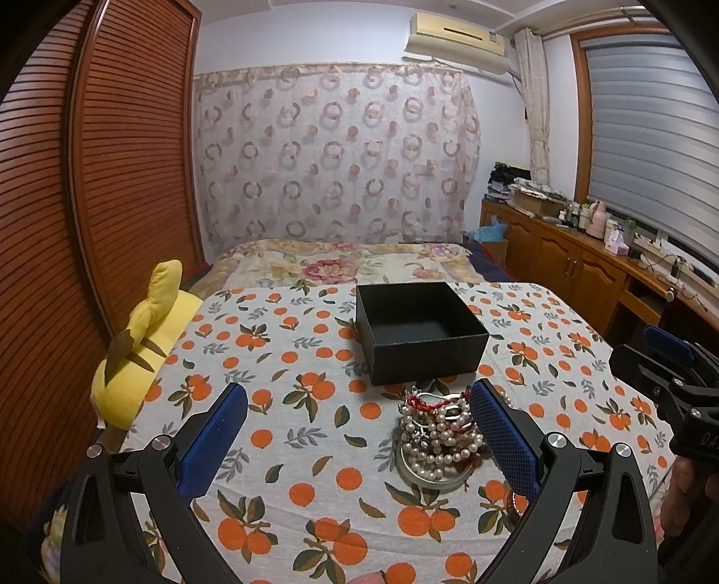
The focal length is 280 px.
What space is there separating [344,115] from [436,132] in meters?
0.730

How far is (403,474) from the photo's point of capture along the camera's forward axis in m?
0.197

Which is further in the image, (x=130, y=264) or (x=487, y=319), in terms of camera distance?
(x=130, y=264)

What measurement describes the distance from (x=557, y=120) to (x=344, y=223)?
2019 millimetres

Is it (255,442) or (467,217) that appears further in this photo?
(467,217)

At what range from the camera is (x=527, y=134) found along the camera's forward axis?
1780 millimetres

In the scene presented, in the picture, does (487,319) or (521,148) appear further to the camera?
(521,148)

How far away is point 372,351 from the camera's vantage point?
0.873 feet

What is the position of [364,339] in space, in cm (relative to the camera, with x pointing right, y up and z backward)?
(0.6, -3.8, -31.8)

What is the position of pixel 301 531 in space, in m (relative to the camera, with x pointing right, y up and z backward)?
(-0.042, -0.165, -0.150)

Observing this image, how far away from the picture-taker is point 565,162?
146.7 cm

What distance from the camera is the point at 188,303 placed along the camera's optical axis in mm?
578

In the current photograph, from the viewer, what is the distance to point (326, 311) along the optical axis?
1.355 feet

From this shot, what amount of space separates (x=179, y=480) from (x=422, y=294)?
0.359 m

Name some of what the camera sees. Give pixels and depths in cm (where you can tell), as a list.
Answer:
- floral cover (350,265): 130.2 cm
- wooden wardrobe (89,202)
- yellow plush toy (139,355): 41.1 cm

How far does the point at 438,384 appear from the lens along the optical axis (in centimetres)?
28.8

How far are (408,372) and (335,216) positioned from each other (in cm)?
200.2

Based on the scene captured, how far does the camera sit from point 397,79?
1.594 m
